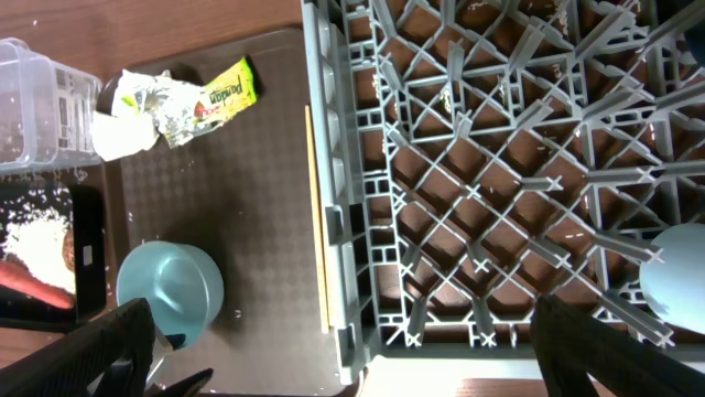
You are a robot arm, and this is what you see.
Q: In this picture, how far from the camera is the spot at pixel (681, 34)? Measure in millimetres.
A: Around 282 mm
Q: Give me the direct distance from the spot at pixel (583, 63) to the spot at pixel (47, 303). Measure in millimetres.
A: Around 682 mm
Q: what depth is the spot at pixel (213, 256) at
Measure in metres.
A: Around 0.415 m
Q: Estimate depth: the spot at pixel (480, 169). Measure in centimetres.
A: Around 32.6 cm
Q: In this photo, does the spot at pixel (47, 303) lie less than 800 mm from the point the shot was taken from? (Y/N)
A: Y
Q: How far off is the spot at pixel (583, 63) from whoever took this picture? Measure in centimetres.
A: Around 30.1 cm
